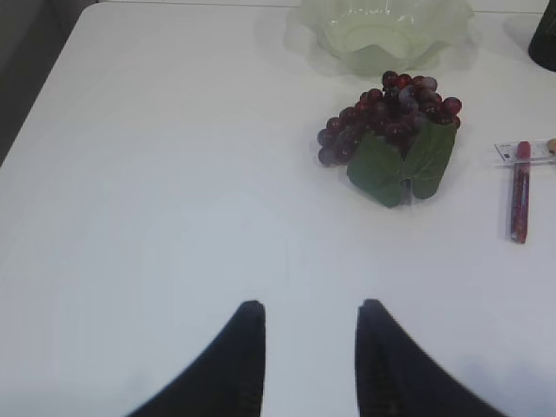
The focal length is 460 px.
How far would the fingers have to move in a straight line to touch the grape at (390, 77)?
42.9 centimeters
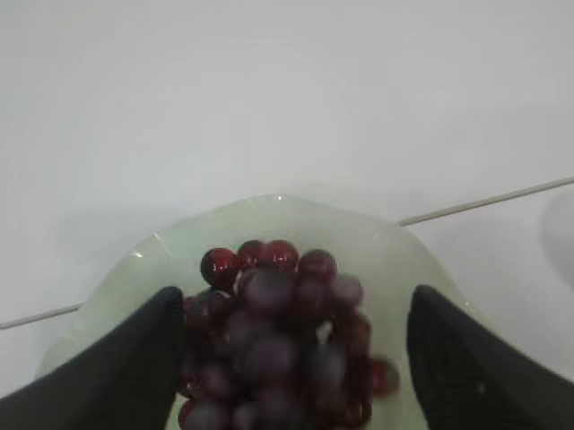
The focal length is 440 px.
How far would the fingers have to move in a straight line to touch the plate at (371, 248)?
15.5 centimeters
